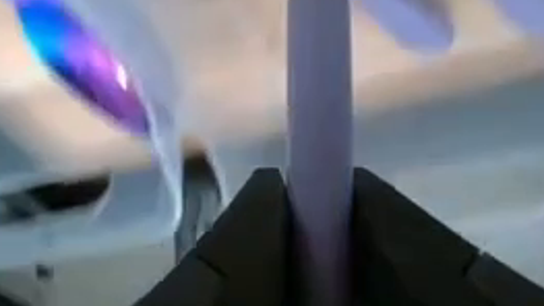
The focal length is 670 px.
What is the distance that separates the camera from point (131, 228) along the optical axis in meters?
0.304

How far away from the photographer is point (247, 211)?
88mm

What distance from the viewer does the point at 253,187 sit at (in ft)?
0.321

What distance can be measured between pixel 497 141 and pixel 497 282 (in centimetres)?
22.1

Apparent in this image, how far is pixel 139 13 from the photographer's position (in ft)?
0.765

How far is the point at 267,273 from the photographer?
0.234 ft

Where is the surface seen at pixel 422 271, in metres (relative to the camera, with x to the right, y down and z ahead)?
(0.016, 0.012, 0.074)

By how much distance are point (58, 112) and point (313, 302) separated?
0.729ft

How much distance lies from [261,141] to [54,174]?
0.105 metres

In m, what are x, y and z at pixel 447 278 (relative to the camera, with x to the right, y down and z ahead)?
(0.018, 0.013, 0.072)

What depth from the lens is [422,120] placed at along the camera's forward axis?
273 mm

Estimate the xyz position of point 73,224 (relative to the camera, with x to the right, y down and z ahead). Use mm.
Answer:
(-92, 32, 315)

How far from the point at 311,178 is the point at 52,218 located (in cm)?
25.8

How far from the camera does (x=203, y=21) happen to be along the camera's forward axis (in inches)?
9.22

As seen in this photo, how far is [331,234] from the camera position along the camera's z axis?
8.8cm

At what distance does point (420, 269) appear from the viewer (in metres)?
0.074
